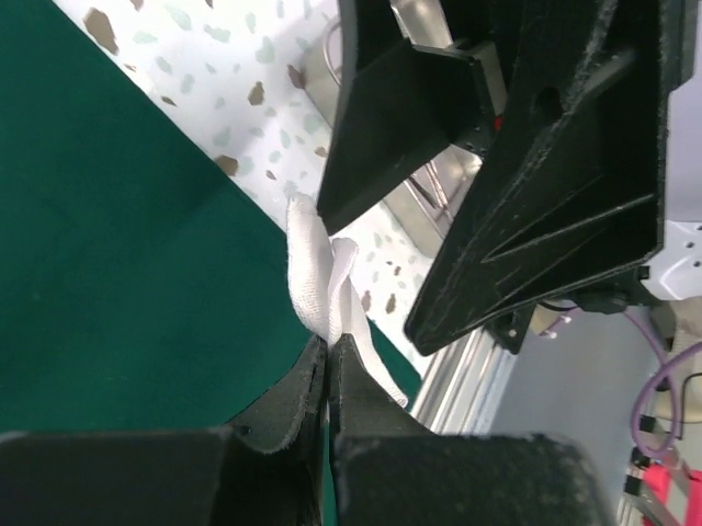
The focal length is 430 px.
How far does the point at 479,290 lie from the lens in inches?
5.19

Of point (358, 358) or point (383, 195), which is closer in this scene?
point (358, 358)

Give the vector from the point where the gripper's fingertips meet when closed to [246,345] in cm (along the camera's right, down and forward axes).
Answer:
(-7.1, 3.1, 15.3)

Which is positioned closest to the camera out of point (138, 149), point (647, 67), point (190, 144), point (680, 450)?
point (647, 67)

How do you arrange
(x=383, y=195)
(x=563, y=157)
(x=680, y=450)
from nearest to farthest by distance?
(x=563, y=157) < (x=383, y=195) < (x=680, y=450)

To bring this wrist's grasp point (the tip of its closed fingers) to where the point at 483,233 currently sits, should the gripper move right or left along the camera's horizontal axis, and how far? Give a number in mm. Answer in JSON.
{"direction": "right", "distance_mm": 43}

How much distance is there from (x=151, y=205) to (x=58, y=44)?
0.098 m

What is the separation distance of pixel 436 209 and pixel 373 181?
23.2cm

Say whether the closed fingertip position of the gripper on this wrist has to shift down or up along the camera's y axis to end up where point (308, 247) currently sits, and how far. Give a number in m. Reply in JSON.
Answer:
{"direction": "up", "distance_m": 0.031}

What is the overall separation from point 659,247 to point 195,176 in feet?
0.840

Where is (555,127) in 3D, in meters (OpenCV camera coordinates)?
(0.047, -0.033, 0.102)

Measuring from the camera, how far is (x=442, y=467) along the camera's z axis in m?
0.032

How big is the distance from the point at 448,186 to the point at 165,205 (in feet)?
0.915

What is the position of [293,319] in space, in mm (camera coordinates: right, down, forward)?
(-49, 40, 326)

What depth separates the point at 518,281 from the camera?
0.451 ft

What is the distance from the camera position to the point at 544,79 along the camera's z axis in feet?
0.317

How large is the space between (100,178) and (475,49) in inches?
8.45

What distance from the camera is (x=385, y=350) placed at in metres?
0.383

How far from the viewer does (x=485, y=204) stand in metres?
0.115

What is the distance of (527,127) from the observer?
10.3cm

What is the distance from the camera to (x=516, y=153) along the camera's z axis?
0.350ft

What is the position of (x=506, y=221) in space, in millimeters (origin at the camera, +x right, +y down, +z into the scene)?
(42, -13, 120)

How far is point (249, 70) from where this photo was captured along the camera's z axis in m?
0.308

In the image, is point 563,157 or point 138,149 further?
point 138,149

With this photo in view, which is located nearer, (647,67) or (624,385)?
(647,67)

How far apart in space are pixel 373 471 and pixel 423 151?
0.195 meters

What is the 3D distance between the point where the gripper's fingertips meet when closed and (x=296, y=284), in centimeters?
2.5
